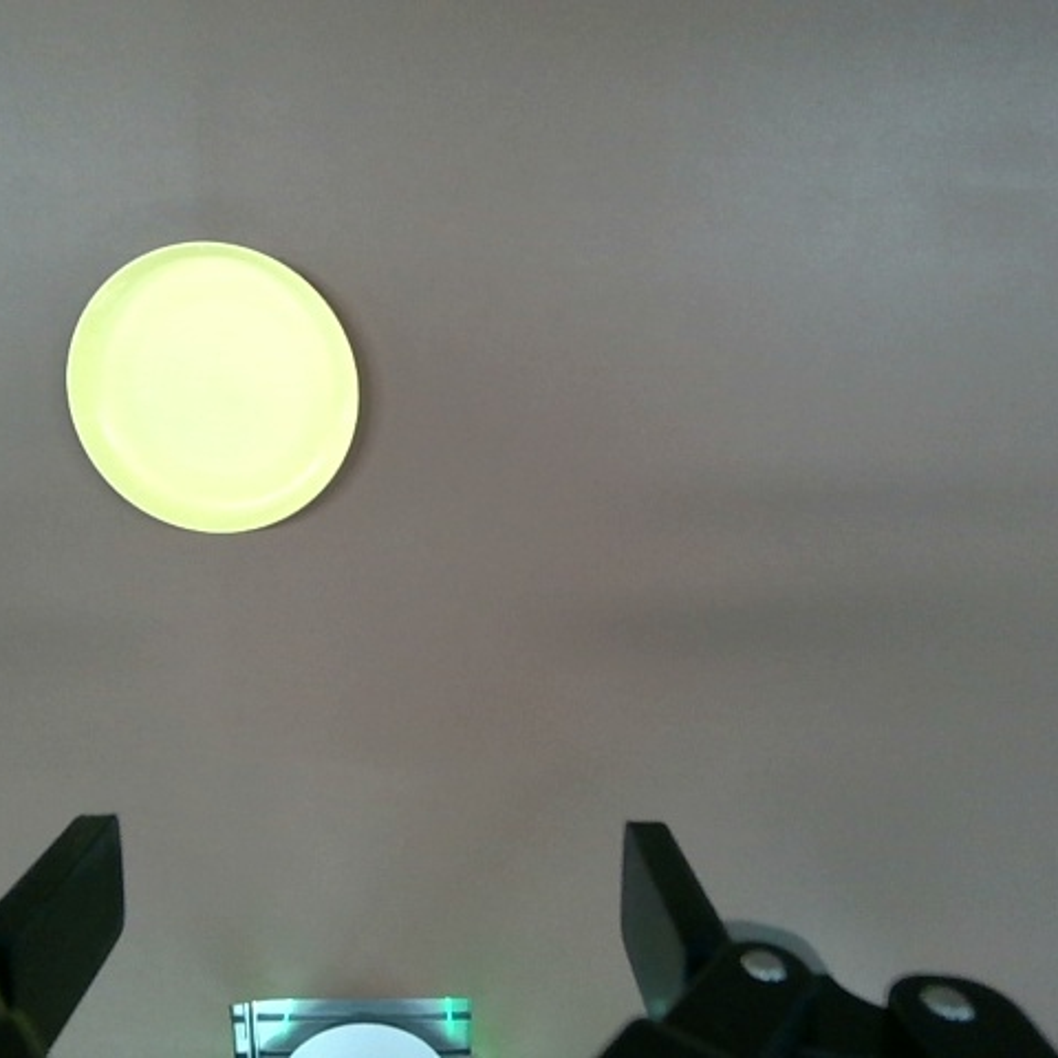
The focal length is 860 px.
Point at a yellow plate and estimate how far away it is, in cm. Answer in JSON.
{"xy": [214, 375], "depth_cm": 55.5}
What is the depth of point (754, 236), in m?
0.543
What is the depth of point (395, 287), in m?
0.547
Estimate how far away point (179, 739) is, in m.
0.627
